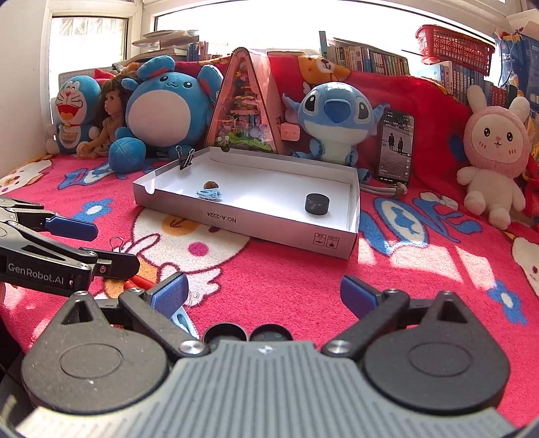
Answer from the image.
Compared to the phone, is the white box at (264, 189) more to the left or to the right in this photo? left
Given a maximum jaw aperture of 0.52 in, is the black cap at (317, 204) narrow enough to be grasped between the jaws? nope
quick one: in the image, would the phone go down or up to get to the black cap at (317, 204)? down
